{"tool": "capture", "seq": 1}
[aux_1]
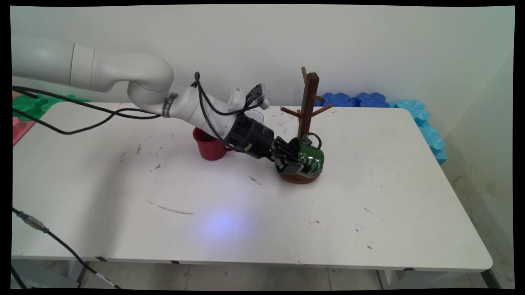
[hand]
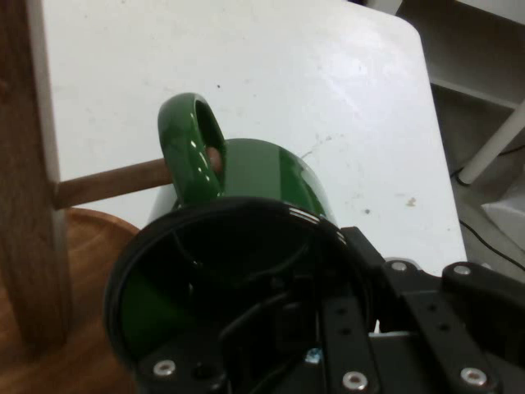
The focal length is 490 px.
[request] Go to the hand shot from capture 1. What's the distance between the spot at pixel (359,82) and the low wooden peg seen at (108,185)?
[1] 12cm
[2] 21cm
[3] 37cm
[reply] [3]
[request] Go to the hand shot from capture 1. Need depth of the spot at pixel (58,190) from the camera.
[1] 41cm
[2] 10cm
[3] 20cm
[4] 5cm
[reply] [3]
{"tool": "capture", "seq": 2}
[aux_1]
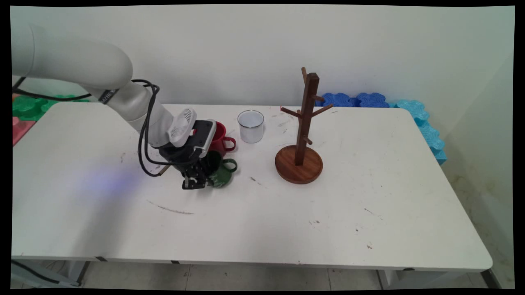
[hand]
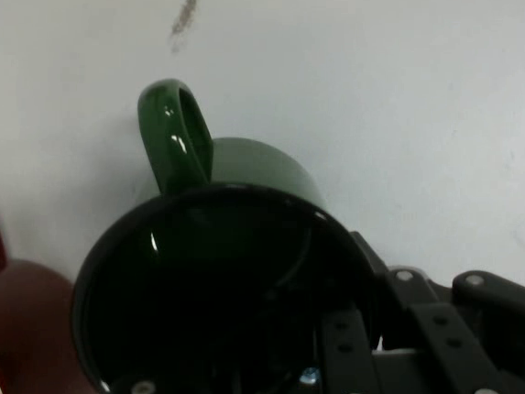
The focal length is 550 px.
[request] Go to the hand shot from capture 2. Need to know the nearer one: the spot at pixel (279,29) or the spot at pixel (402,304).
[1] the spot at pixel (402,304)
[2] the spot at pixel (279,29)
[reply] [1]
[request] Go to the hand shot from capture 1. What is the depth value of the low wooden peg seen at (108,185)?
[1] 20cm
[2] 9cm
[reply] [1]
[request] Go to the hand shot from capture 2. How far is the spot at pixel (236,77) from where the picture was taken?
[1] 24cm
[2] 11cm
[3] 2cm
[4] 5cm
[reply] [1]
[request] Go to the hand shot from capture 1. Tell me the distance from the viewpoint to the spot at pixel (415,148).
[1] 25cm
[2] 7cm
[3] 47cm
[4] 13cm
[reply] [3]
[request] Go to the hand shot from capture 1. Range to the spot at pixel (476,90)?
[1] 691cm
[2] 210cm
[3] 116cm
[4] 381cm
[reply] [3]
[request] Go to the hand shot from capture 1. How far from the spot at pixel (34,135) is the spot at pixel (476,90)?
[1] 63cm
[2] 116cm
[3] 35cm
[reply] [2]
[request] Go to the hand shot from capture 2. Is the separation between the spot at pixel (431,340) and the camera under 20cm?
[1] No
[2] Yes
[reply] [2]
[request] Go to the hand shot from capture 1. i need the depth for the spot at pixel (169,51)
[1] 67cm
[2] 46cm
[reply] [2]
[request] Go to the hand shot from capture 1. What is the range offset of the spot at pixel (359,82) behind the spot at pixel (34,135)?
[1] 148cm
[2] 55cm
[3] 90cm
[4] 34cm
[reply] [4]
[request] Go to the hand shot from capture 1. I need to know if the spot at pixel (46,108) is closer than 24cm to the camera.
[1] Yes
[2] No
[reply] [1]
